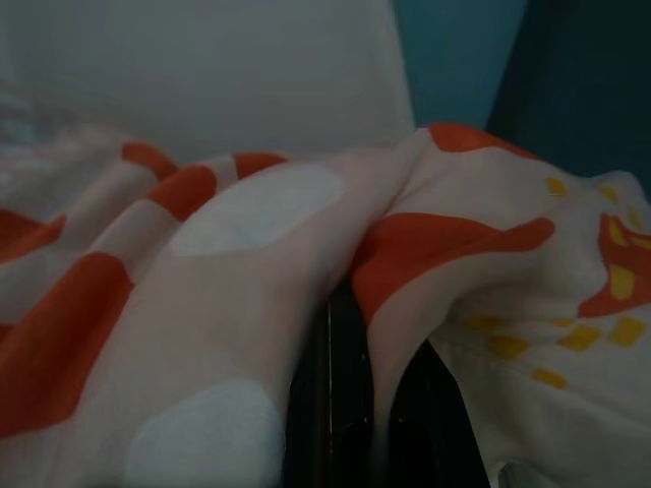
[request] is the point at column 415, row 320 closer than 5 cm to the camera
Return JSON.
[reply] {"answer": false}
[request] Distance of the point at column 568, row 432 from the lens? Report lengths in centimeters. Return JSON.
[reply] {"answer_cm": 8.8}
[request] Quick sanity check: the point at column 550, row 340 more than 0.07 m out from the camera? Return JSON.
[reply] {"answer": true}
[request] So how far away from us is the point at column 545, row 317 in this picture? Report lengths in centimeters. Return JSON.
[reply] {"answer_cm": 9.7}
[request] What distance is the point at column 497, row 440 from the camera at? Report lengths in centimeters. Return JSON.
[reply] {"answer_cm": 9.7}
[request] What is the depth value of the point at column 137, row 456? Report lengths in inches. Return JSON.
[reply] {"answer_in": 2.5}
